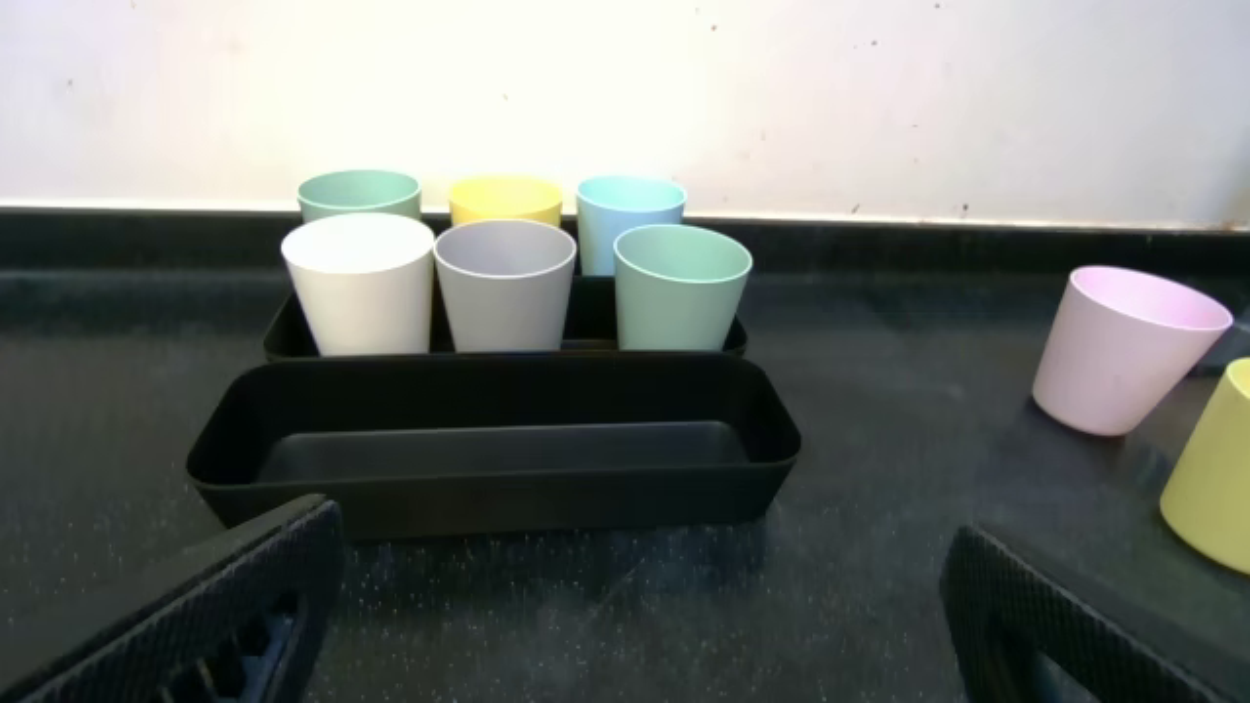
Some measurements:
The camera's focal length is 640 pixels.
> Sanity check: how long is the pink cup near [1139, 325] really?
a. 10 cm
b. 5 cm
a
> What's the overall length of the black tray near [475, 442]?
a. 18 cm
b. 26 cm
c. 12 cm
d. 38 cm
b
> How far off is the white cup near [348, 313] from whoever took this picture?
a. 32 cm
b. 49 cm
a
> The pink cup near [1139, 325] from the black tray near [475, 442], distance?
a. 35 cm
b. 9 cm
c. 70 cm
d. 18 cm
a
